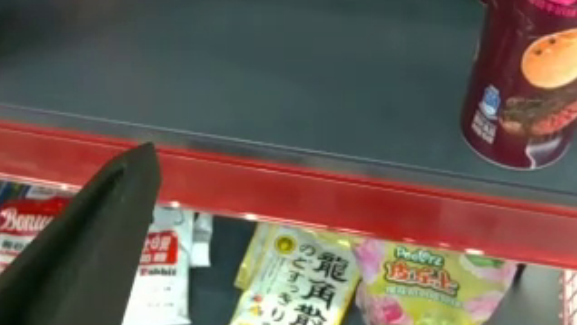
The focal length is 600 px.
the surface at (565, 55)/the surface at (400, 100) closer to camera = The surface at (565, 55).
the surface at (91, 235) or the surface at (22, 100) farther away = The surface at (22, 100).
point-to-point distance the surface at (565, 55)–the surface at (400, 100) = 12.2 cm.
